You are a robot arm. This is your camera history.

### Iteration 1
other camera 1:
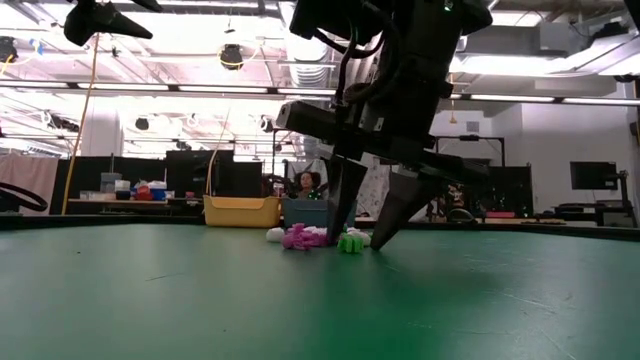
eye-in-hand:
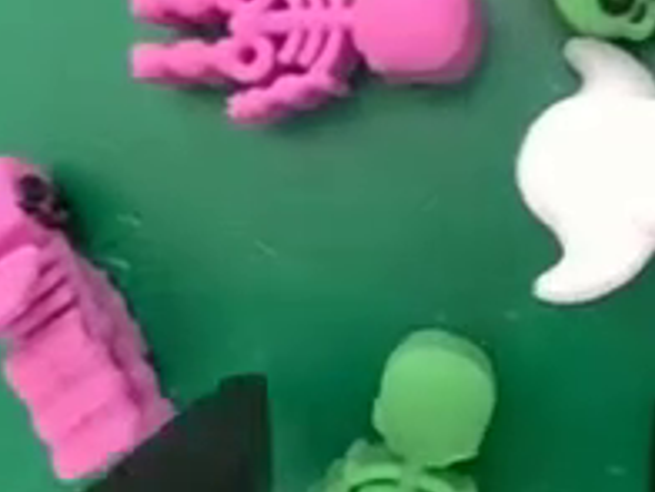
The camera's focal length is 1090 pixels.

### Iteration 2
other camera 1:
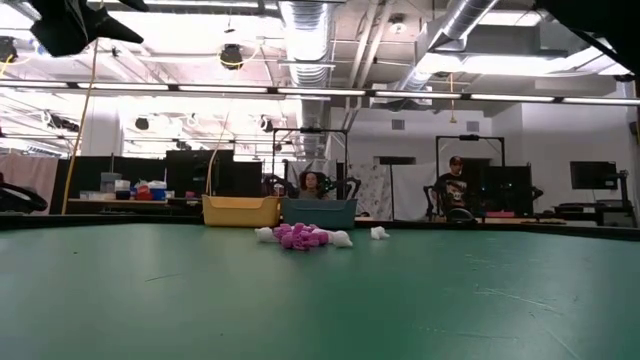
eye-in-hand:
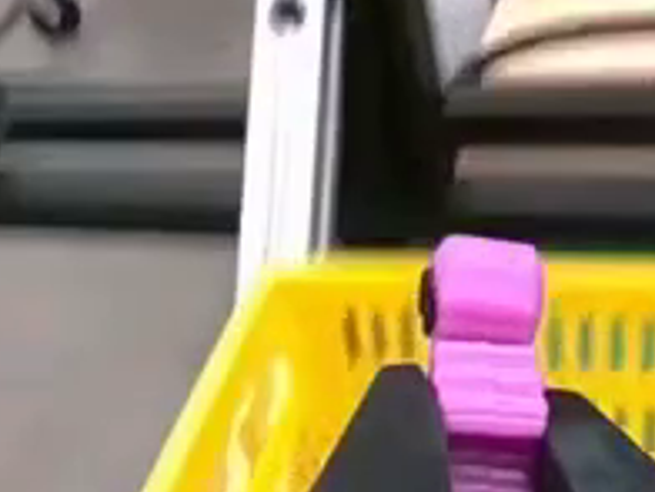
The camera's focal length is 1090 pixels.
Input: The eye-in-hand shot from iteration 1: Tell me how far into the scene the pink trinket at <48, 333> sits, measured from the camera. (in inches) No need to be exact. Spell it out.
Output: Five inches
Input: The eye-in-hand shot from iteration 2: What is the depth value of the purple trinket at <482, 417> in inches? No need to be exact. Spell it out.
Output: Four inches
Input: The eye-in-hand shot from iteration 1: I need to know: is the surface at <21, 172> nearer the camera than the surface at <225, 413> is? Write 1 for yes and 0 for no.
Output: 0
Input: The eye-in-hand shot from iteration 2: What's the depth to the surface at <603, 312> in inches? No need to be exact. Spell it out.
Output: Nine inches
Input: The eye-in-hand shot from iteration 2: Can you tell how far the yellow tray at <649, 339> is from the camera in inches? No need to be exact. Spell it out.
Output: Nine inches
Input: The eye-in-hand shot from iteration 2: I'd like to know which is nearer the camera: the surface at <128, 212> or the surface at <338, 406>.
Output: The surface at <338, 406>
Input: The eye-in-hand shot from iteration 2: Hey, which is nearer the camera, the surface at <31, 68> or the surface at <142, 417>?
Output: The surface at <142, 417>
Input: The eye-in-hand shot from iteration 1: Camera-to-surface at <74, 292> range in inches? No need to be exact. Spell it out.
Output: Five inches
